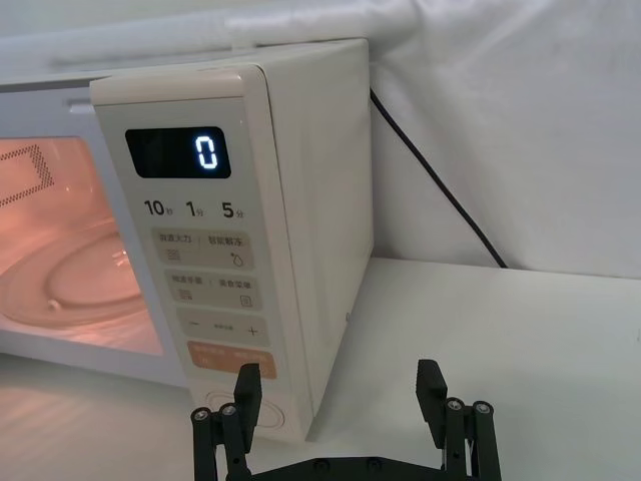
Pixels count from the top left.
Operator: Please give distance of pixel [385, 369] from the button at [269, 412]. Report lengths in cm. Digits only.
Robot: 12
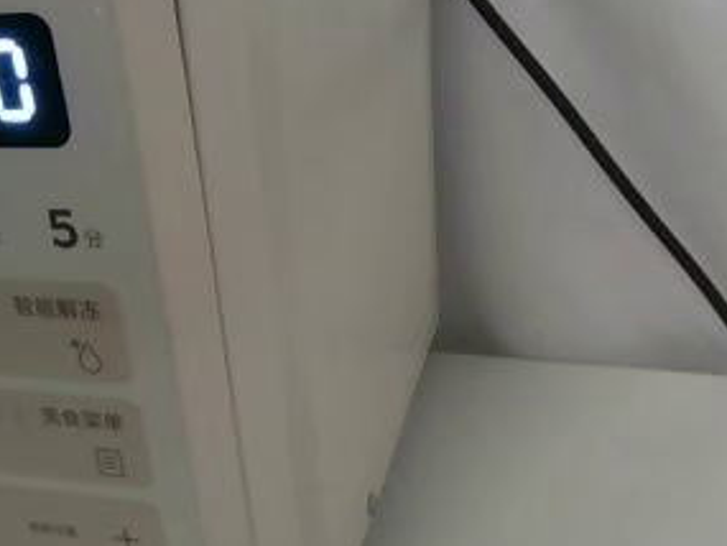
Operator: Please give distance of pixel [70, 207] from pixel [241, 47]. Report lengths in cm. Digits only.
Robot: 5
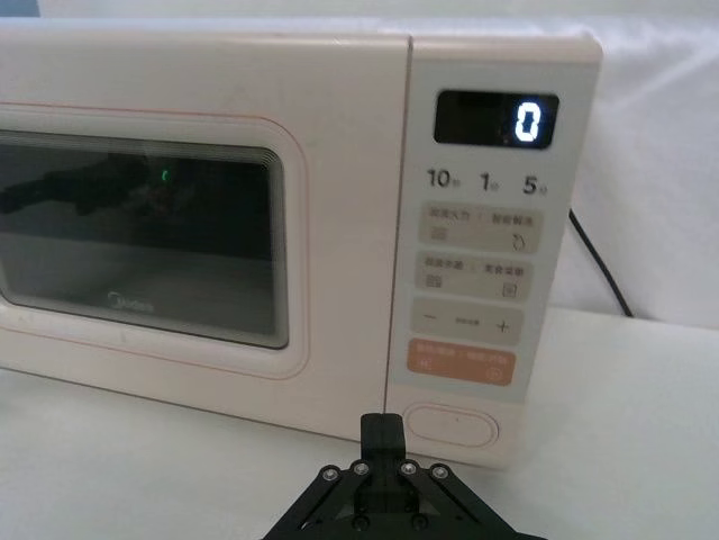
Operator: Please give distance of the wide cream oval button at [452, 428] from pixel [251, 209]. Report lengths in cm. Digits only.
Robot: 18
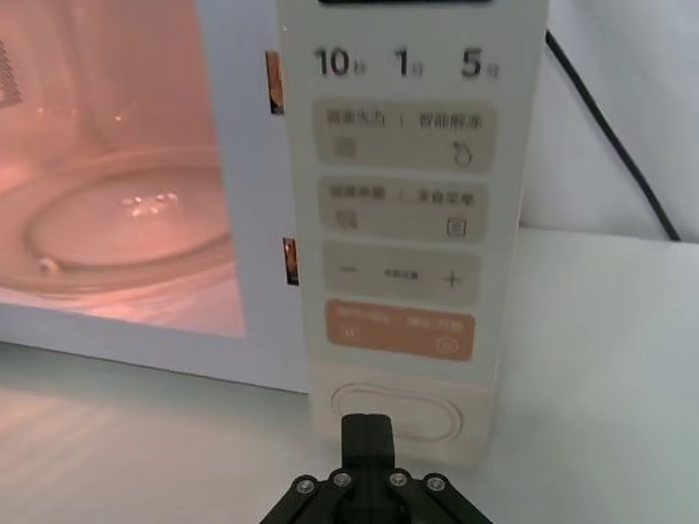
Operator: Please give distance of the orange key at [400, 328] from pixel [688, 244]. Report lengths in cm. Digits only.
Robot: 35
